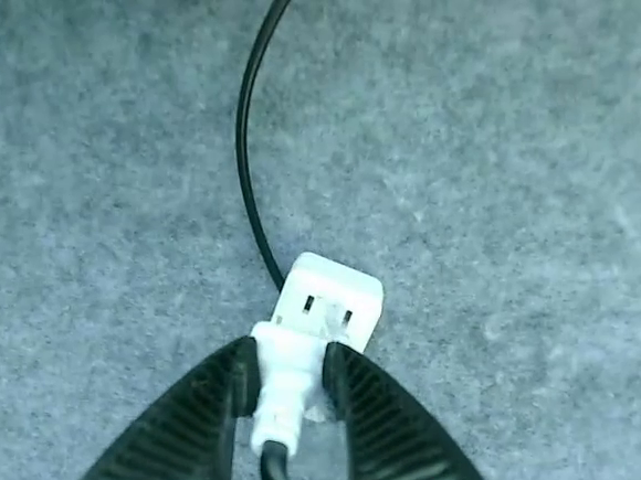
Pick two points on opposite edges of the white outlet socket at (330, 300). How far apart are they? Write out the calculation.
True size ≈ 3.0 cm
Endpoints: (284, 285), (379, 316)
Size in the image = √((379 − 284)² + (316 − 285)²) = 100 px
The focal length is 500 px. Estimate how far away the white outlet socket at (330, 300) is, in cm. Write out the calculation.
Depth = focal length × true size / size in the image = 500 × 3.0 / 100 = 15.0 cm
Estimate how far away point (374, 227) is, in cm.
16.1
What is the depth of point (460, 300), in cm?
16.2
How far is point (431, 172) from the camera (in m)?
0.15
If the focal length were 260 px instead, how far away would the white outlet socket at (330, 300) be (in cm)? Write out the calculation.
Depth = focal length × true size / size in the image = 260 × 3.0 / 100 = 7.8 cm
